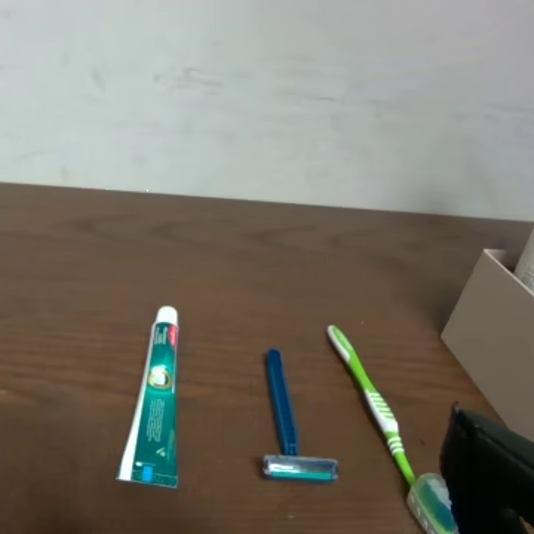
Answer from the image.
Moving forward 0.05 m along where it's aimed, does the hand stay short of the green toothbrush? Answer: yes
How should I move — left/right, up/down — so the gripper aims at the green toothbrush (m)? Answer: right by 0.125 m, down by 0.159 m
